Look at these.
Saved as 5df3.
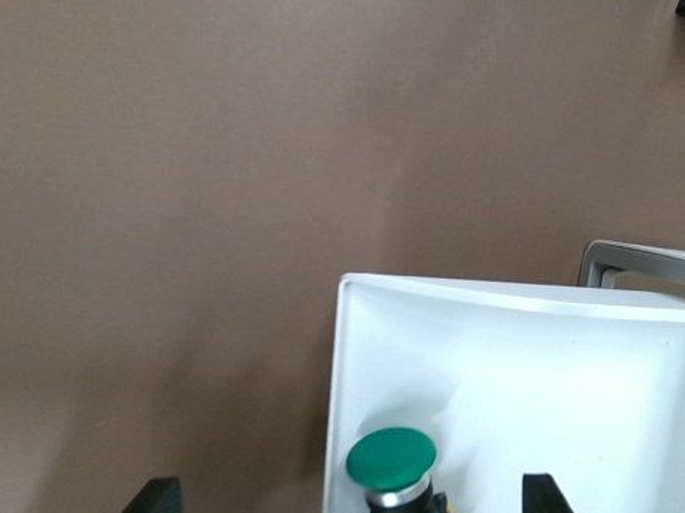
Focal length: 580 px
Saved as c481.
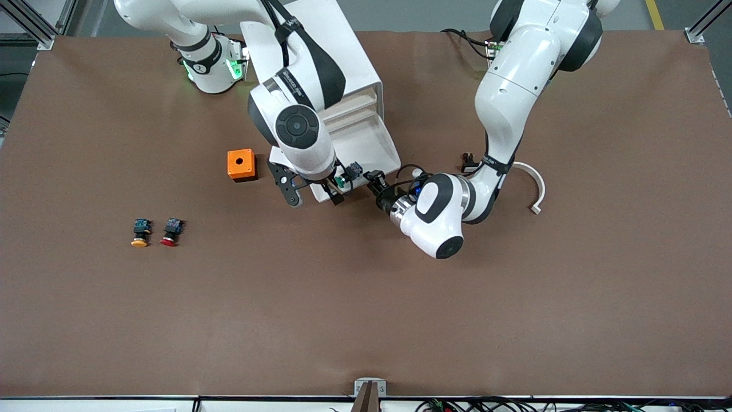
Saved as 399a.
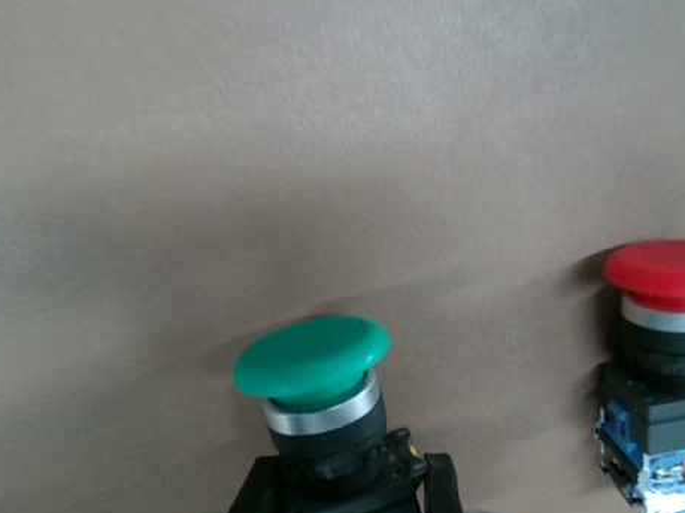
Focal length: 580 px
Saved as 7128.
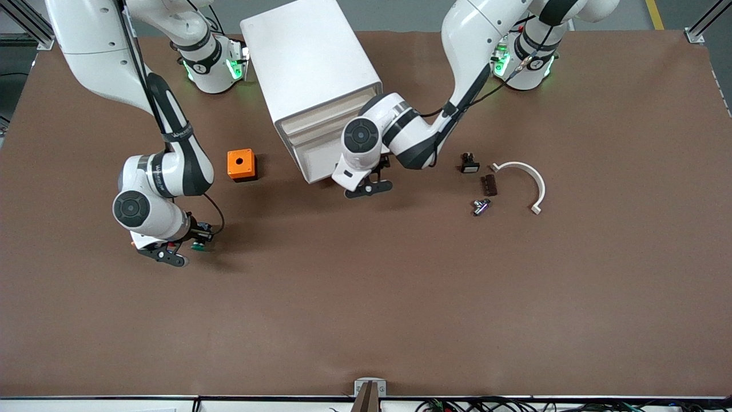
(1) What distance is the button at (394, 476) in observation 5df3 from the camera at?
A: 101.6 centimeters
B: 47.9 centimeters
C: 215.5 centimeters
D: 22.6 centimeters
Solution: D
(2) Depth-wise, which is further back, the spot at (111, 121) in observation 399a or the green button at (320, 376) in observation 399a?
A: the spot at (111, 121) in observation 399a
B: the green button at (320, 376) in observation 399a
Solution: A
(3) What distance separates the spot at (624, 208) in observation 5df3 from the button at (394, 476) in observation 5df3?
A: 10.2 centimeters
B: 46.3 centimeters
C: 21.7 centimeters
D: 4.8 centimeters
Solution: C
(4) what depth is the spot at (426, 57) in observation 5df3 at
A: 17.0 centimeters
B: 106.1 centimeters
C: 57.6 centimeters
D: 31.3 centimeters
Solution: D
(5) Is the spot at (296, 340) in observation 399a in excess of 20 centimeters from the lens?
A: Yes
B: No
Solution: B
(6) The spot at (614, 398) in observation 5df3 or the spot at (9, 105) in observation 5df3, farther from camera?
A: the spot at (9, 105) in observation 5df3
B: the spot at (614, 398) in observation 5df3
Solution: A
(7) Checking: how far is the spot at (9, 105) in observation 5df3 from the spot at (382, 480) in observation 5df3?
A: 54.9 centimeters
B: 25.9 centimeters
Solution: B
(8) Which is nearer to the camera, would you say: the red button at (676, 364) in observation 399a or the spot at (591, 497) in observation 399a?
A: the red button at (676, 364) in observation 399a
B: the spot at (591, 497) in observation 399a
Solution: A
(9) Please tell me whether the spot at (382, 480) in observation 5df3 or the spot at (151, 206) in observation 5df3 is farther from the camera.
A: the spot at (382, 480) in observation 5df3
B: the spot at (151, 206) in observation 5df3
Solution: B
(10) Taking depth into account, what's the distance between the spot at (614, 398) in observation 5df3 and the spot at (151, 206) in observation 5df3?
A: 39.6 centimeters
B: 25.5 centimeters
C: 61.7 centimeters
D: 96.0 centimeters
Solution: B
